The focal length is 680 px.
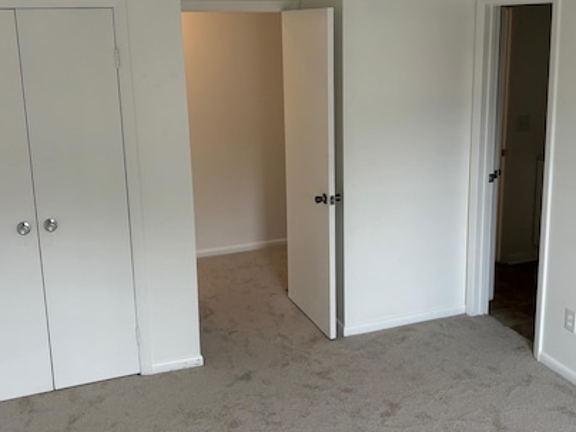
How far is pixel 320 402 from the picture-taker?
138 inches

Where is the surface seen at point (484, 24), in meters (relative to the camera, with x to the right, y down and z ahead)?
(1.15, -1.12, 3.89)

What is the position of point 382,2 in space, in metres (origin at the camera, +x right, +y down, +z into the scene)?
(0.53, -1.21, 3.76)

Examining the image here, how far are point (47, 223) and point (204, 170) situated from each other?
2228 millimetres

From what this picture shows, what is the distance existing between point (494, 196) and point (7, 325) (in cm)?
290

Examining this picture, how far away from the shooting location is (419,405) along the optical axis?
343 cm

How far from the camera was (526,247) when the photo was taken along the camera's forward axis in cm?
539

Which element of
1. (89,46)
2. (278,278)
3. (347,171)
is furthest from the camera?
(278,278)

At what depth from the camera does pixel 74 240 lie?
140 inches

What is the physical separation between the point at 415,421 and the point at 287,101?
2.12 metres

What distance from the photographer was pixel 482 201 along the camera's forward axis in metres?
4.23

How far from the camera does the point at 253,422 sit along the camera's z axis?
11.0 feet

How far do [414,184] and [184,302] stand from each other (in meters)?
1.52

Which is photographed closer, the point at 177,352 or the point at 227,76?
the point at 177,352

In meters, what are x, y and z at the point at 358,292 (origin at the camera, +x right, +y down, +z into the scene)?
(0.43, 0.47, 4.19)

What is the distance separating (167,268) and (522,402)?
6.45 ft

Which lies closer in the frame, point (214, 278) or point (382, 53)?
point (382, 53)

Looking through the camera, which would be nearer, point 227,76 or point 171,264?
point 171,264

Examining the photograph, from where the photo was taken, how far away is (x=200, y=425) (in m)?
3.34

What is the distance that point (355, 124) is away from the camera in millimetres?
3896

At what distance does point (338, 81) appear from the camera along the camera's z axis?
385cm

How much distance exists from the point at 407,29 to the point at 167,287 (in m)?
1.99

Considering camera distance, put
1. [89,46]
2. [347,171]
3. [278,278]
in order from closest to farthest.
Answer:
[89,46] < [347,171] < [278,278]
